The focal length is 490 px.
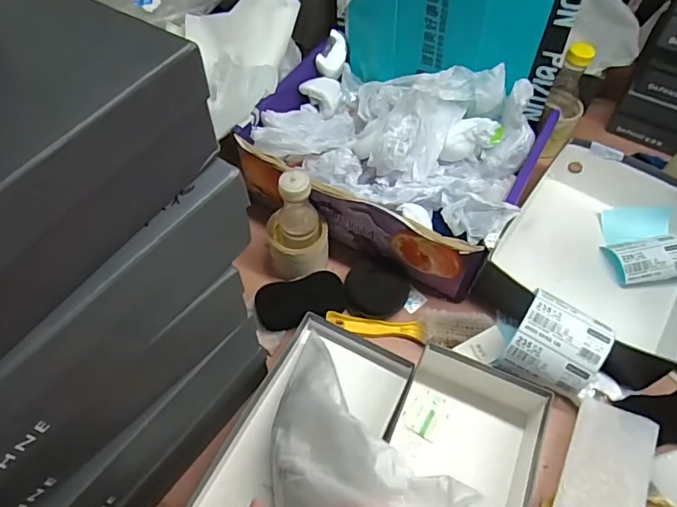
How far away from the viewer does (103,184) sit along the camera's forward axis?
11.39 inches

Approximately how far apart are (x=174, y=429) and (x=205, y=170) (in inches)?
11.97

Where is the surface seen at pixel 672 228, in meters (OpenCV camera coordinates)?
(0.528, -0.040, 0.776)

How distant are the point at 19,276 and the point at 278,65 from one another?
0.635 meters

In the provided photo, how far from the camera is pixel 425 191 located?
66.5cm

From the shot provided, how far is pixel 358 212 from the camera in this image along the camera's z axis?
2.215 feet

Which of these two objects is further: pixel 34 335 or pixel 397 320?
pixel 397 320

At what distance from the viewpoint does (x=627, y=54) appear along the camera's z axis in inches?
33.17

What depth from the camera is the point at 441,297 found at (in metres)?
0.741

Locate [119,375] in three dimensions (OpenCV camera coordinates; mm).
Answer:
(-169, 94, 377)

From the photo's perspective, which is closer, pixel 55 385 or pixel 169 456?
pixel 55 385

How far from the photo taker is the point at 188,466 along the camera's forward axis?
23.50 inches

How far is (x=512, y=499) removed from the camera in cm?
57.4

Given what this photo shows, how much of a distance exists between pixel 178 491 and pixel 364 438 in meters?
0.261

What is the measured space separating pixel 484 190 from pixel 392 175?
0.444ft

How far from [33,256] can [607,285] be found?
739mm

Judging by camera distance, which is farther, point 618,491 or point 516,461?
point 516,461

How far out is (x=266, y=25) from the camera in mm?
793

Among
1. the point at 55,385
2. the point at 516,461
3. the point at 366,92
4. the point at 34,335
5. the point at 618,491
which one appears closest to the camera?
the point at 34,335

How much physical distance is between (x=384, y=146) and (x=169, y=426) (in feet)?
1.423

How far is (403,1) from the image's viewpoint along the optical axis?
730 millimetres

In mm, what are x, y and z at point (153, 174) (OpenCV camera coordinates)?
(-123, -53, 325)

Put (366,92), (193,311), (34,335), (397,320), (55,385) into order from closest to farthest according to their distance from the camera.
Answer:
(34,335), (55,385), (193,311), (397,320), (366,92)
